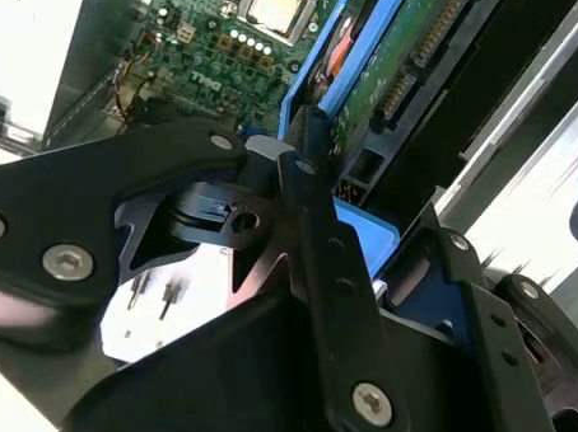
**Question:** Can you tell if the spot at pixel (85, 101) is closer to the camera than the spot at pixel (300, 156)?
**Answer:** No

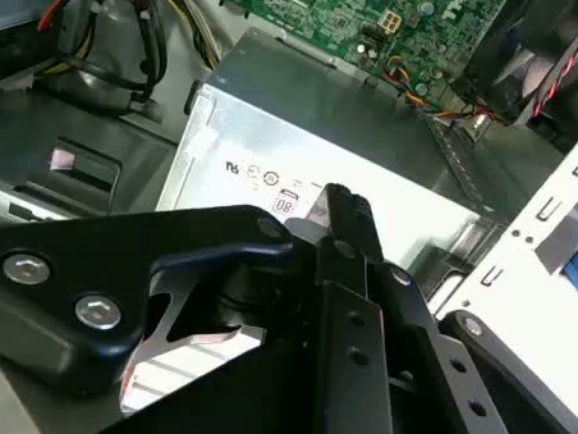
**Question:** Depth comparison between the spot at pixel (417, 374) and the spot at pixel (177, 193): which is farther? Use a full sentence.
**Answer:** Seen from the camera, of the spot at pixel (417, 374) and the spot at pixel (177, 193) the further one is the spot at pixel (177, 193).

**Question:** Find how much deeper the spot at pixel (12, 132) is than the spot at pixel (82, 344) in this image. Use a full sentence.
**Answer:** The front-to-back separation from the spot at pixel (82, 344) back to the spot at pixel (12, 132) is 8.9 inches.

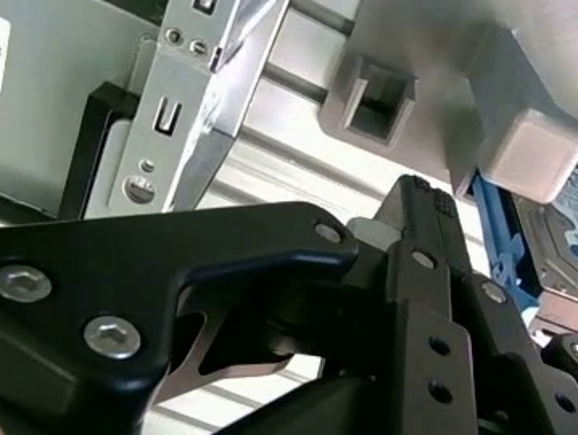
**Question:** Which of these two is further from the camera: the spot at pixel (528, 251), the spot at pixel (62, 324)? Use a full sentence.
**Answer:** In terms of distance to the camera, between the spot at pixel (528, 251) and the spot at pixel (62, 324) the larger belongs to the spot at pixel (528, 251).

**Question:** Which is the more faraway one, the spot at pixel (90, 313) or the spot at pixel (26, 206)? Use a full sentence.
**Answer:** Given the spot at pixel (90, 313) and the spot at pixel (26, 206), the farther one from the lens is the spot at pixel (26, 206).

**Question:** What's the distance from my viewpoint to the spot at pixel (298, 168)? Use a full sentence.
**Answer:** By my estimate, the spot at pixel (298, 168) is 15.1 inches from the camera.

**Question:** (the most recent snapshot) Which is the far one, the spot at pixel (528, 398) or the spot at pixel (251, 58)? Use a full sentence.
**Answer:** Of the spot at pixel (528, 398) and the spot at pixel (251, 58), the one sitting further away is the spot at pixel (251, 58).

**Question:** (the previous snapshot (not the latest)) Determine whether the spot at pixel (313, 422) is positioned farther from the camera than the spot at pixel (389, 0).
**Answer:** No

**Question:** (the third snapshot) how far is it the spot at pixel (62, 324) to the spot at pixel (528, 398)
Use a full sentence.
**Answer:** The distance of the spot at pixel (62, 324) from the spot at pixel (528, 398) is about 2.5 inches.

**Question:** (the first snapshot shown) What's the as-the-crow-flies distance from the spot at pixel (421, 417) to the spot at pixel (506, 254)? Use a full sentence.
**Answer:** From the spot at pixel (421, 417) to the spot at pixel (506, 254) it is 20.4 inches.

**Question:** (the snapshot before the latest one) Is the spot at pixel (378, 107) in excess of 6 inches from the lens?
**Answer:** Yes

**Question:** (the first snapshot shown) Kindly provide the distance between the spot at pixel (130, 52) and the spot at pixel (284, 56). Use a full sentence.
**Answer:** distance from the spot at pixel (130, 52) to the spot at pixel (284, 56) is roughly 5.0 inches

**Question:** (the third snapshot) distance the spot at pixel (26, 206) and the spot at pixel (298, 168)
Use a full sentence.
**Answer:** As the crow flies, the spot at pixel (26, 206) to the spot at pixel (298, 168) is 7.2 inches.

